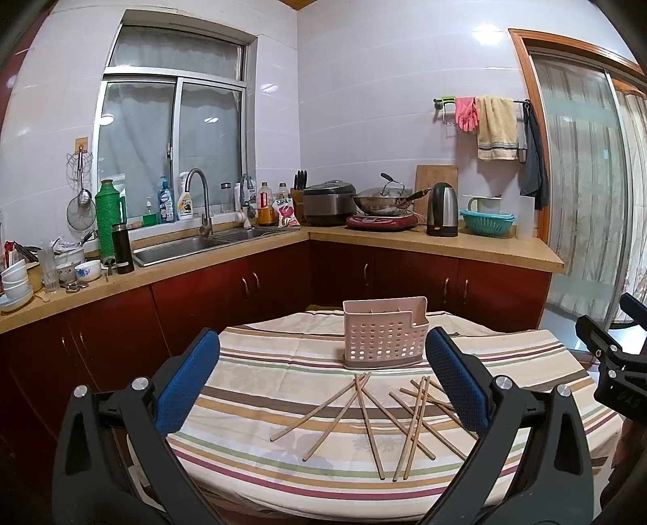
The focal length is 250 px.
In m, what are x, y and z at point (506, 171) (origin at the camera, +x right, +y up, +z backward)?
(0.987, 0.482, -1.009)

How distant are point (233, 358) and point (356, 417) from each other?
0.332 metres

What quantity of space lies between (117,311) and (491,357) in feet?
3.444

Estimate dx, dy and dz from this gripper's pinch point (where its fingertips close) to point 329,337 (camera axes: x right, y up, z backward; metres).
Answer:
(0.017, -0.171, -0.522)

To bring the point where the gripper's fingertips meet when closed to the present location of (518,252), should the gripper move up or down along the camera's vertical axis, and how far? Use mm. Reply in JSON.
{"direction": "up", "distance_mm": 66}

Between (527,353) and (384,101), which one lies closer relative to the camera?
(527,353)

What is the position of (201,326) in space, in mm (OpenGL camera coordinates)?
(-449, -241, -816)

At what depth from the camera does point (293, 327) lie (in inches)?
28.66

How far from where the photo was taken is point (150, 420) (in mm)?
49

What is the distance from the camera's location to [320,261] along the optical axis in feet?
4.049

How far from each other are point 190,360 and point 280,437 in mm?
360

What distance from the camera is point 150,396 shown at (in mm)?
60

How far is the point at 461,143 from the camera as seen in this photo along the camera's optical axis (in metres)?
1.130

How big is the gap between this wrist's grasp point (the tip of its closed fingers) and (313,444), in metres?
0.326

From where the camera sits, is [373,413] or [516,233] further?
[516,233]

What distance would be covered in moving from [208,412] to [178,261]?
0.536 m

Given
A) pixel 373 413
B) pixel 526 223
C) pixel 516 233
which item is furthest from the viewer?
pixel 516 233

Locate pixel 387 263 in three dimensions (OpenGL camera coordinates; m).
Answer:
(0.261, -0.009, -1.000)

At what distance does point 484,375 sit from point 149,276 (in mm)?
828

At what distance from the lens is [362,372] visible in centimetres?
49.9

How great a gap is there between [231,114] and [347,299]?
5.028ft

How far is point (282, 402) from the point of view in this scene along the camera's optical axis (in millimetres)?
418

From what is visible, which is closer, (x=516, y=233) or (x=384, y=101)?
(x=516, y=233)

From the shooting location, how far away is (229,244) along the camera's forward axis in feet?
3.202

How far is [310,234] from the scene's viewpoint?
1220mm

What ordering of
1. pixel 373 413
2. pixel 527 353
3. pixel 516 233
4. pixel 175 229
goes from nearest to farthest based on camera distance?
pixel 373 413 → pixel 527 353 → pixel 516 233 → pixel 175 229

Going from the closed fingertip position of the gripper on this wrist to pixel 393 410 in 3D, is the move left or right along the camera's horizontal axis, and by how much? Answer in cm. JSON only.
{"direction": "right", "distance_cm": 12.9}
